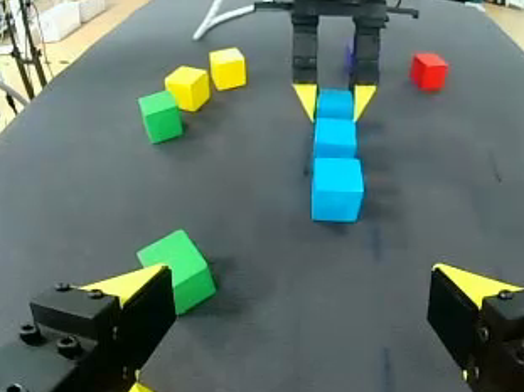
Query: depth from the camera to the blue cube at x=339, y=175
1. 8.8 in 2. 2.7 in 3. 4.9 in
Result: 1
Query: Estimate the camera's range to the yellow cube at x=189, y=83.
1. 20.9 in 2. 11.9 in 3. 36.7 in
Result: 2
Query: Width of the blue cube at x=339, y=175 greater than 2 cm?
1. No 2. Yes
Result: 2
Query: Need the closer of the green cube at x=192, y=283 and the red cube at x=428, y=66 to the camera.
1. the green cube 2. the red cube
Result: 1
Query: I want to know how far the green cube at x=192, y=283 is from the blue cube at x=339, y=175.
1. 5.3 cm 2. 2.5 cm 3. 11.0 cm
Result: 3
